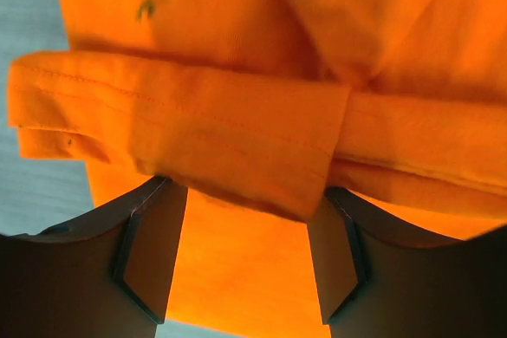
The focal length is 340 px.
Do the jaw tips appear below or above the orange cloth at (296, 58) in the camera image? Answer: below
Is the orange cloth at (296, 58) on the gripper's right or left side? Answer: right
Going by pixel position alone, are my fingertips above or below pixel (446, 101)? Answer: below
